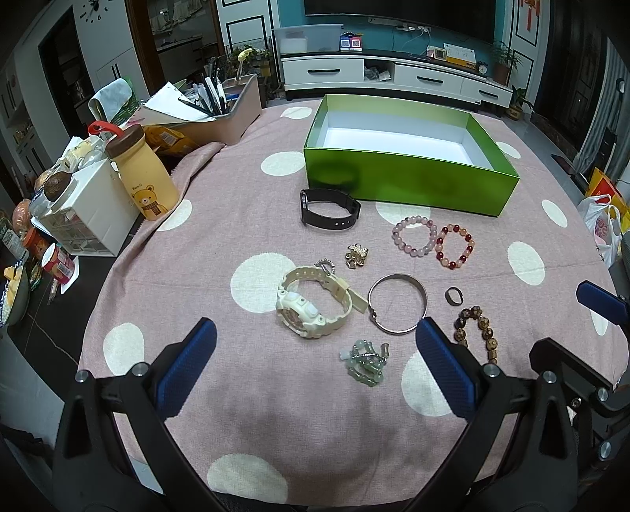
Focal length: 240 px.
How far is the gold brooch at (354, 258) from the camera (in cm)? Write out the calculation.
Physical span ≈ 2.6 cm
Opposite edges: (351, 269), (359, 244)
Span in the image = sqrt((359 - 351)^2 + (269 - 244)^2) = 26 px
Depth = focal length * physical span / span in the image = 240 * 2.6 / 26 = 24.0 cm
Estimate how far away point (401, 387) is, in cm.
17.1
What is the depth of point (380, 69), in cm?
146.2
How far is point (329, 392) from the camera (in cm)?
17.4
